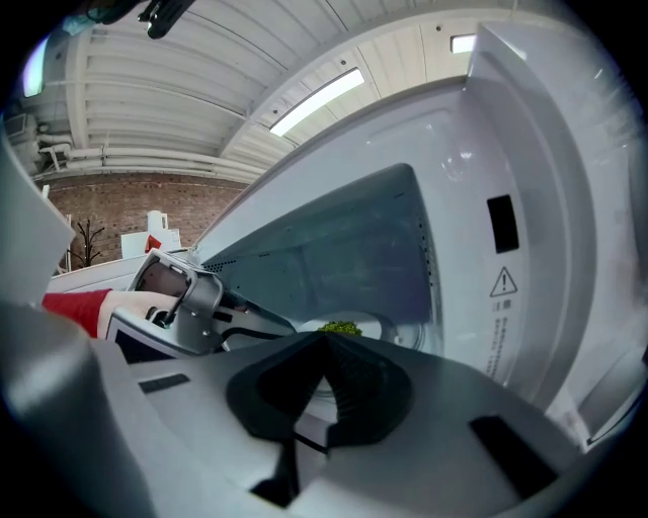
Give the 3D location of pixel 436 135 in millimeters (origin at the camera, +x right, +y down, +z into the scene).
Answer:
(46, -49, 44)

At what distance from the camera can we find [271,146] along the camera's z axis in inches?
88.67

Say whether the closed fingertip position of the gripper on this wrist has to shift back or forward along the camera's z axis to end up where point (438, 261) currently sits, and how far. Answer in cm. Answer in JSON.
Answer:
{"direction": "back", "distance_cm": 4.9}

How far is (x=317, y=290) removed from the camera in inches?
16.09

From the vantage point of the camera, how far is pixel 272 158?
2616 millimetres

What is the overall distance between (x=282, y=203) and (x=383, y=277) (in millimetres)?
286

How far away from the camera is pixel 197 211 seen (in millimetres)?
1784

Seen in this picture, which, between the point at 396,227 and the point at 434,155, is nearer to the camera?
the point at 434,155

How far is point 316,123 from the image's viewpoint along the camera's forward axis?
201.2cm

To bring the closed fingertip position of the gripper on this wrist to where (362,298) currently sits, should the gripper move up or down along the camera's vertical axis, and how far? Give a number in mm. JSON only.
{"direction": "down", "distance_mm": 53}

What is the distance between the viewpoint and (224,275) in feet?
0.756

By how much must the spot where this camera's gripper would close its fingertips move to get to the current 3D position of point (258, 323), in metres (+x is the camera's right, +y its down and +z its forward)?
(-0.063, 0.022, 0.045)

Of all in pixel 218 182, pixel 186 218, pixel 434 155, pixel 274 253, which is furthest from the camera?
pixel 218 182

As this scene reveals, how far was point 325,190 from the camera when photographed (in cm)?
7.6

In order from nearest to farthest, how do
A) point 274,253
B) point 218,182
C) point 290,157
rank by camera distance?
point 290,157 < point 274,253 < point 218,182

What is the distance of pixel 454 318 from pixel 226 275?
0.287 m

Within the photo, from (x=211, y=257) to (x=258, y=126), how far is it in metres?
2.542

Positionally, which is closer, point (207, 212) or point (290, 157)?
point (290, 157)

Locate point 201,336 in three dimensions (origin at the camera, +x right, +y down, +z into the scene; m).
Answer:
(-0.117, 0.079, 0.115)

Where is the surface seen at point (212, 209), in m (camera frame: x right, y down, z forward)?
(-1.675, -0.678, 1.971)

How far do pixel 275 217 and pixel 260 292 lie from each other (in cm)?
24.7

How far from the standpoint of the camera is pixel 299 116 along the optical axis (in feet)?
4.608

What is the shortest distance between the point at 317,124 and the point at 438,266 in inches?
114.25

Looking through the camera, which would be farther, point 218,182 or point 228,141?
point 218,182

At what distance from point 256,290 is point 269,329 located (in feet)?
0.508

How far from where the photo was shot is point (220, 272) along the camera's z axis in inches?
8.81

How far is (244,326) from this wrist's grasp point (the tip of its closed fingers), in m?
0.085
